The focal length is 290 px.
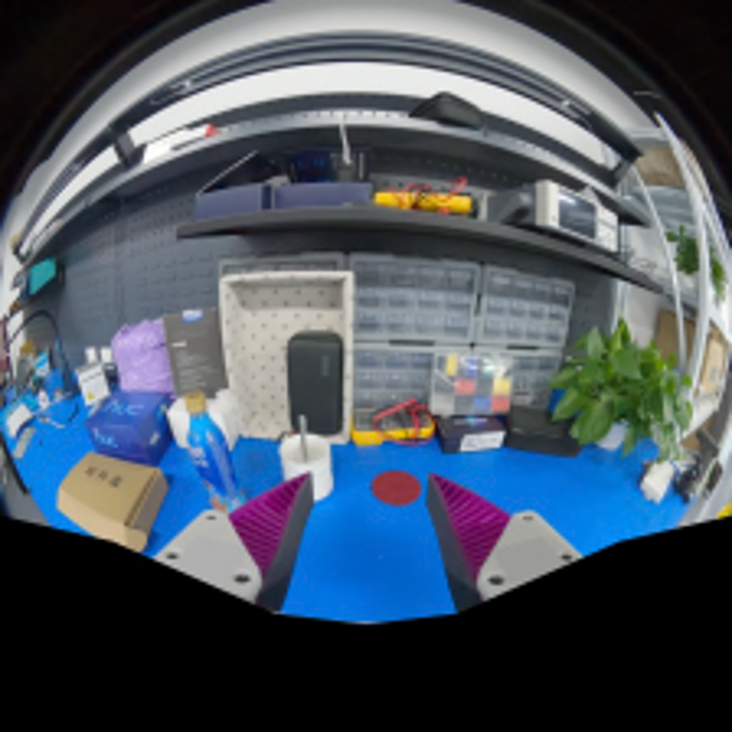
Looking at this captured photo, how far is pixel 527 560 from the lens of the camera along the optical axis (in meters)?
0.061

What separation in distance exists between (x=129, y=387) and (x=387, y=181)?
0.858 m

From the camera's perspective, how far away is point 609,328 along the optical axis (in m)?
0.759

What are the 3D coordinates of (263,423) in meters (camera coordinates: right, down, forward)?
(-0.248, 0.139, 0.636)

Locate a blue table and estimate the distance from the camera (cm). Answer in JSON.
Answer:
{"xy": [367, 563], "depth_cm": 33.3}

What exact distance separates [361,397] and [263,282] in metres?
0.343

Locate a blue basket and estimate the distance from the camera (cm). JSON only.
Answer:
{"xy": [132, 423], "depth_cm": 41.5}

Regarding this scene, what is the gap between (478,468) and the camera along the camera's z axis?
521mm

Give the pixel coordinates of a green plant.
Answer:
(622, 387)

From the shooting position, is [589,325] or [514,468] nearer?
[514,468]

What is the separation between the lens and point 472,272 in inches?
22.05

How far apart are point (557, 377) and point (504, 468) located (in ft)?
0.850

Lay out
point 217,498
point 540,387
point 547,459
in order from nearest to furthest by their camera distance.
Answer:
point 217,498
point 547,459
point 540,387

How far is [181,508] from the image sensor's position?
378mm

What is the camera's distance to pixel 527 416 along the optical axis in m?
0.571

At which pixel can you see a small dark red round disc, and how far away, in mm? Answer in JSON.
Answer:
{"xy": [397, 485], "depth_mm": 485}

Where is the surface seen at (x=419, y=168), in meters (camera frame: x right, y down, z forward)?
(0.136, -0.511, 0.607)

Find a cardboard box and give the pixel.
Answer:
[112,498]

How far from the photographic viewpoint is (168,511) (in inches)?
14.24

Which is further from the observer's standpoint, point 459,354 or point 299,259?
point 459,354

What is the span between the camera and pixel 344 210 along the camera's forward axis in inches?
15.26

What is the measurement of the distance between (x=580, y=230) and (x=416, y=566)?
1.974 ft
